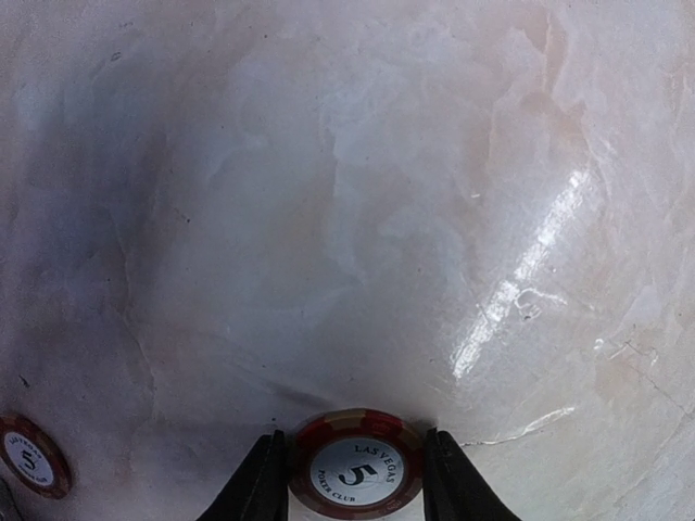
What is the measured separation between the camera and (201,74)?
8.1 cm

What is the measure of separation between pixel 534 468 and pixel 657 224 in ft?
0.273

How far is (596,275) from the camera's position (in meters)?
0.089

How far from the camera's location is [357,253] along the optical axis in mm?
88

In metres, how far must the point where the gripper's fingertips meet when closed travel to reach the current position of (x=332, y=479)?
0.010

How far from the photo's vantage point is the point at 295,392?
0.093 m

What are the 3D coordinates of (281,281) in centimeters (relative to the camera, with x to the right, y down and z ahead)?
(-1.6, 0.5, 8.9)

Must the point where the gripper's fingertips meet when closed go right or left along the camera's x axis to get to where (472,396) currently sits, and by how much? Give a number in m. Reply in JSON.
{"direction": "right", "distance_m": 0.032}

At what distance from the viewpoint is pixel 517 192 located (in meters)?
0.086

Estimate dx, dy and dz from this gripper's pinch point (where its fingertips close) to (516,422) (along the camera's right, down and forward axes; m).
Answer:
(0.046, -0.005, 0.001)

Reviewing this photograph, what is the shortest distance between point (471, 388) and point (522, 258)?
0.117 feet

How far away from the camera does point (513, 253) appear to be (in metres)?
0.088

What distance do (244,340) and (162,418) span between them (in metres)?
0.038

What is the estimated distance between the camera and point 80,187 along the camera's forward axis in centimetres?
8.5

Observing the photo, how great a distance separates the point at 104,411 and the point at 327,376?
0.236ft

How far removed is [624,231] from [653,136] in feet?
0.102

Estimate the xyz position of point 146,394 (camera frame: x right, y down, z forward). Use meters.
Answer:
(-0.057, 0.038, 0.094)

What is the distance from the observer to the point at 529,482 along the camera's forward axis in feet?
0.325

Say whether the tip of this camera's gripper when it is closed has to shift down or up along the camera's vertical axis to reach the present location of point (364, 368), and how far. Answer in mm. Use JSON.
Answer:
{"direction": "up", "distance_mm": 24}

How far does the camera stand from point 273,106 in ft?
0.272

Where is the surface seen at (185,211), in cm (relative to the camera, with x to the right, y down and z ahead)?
(-3.9, -1.2, 8.6)
